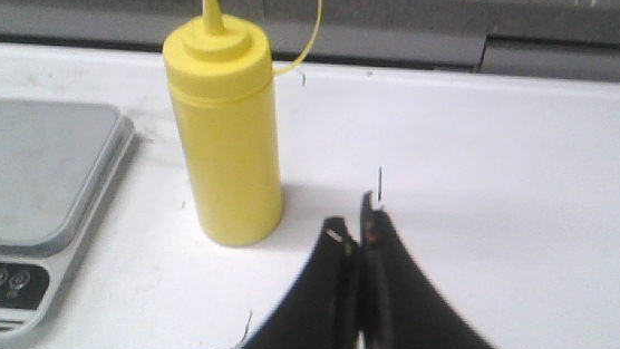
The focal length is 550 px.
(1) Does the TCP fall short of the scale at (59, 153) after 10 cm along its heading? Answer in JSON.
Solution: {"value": true}
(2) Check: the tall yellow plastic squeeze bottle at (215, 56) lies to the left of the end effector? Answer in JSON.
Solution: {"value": true}
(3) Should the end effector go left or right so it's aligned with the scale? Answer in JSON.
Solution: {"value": "left"}
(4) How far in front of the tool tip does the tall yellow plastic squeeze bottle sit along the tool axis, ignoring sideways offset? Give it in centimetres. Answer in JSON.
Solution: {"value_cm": 19.4}
